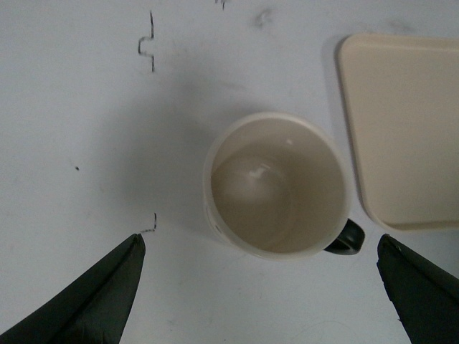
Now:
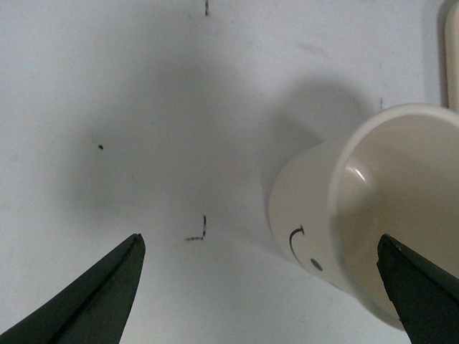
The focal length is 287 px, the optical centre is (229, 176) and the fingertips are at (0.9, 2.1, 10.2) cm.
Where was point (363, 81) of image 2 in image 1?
[276, 104]
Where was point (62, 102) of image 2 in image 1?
[49, 139]
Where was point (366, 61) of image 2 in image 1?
[278, 90]
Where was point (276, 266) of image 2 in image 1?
[214, 249]
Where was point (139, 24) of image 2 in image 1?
[104, 82]
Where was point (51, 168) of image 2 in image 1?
[41, 186]
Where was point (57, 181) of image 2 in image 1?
[45, 195]
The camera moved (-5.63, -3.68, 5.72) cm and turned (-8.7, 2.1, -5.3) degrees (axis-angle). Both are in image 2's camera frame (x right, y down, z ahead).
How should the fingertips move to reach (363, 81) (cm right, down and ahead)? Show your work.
In image 1: (276, 104)
Lens distortion: small
With the camera's turn undone = (276, 104) rotated by (8.7, -2.1, 5.3) degrees = (276, 61)
Disparity in x = 276 − 363 = -87 px
Pixels from centre = 276 − 229 = 47 px
Depth = (focal length × move right − pixels from centre × move ahead) / disparity = (287 × (-5.63) − 47 × 5.72) / (-87) = (-1615.81 − 268.84) / (-87) = -1884.65 / (-87) = 21.7 cm
Right of the camera = (x − centre x) × depth / focal length = (363 − 229) × 21.7 / 287 = 10.1 cm
Down from the camera = (y − centre y) × depth / focal length = (81 − 176) × 21.7 / 287 = -7.2 cm
From the fingertips = (right, down, depth) − fingertips = (10.1, -7.2, 21.7) − (0.9, 2.1, 10.2) = (9.2, -9.3, 11.5) cm
Would the fingertips close on that exact spot? no
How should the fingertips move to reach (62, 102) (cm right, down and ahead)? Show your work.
In image 1: (49, 139)
Lens distortion: small, but the shift is too small to rely on once the turn is undone
Depth ≈ 17.3 cm
Right of the camera = (x − centre x) × depth / focal length = (62 − 229) × 17.3 / 287 = -10.1 cm
Down from the camera = (y − centre y) × depth / focal length = (102 − 176) × 17.3 / 287 = -4.5 cm
From the fingertips = (right, down, depth) − fingertips = (-10.1, -4.5, 17.3) − (0.9, 2.1, 10.2) = (-11.0, -6.6, 7.1) cm
Would the fingertips close on that exact spot? no
